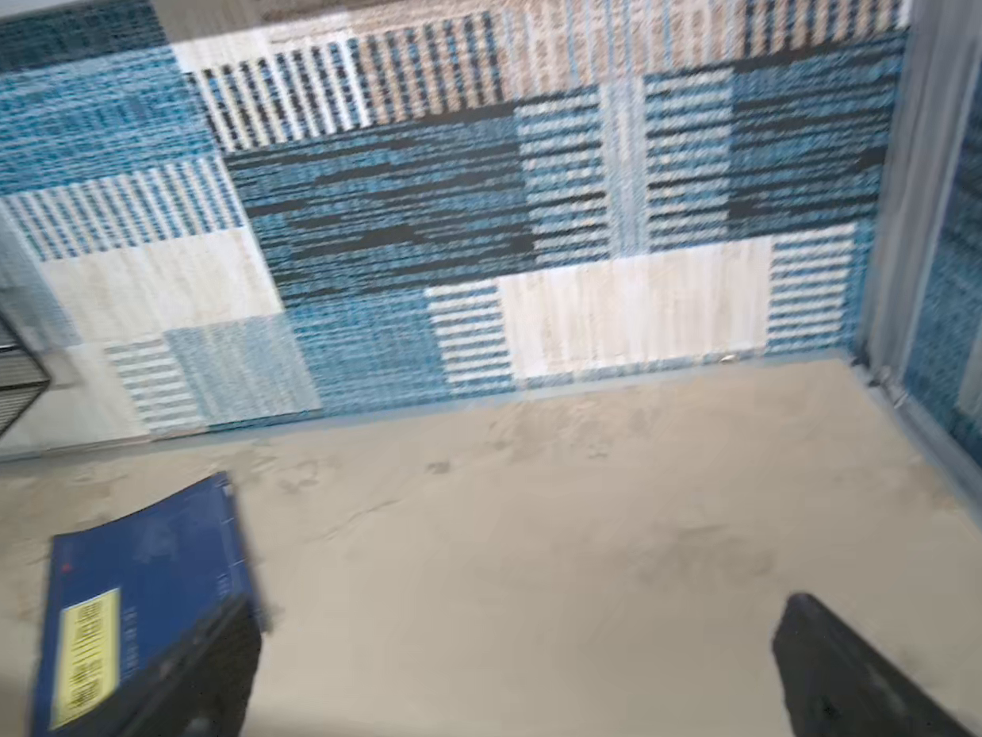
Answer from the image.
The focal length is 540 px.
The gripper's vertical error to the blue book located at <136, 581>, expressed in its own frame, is 25 centimeters down.
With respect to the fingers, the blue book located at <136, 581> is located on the left.
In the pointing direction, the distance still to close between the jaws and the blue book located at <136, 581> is 22 centimeters.
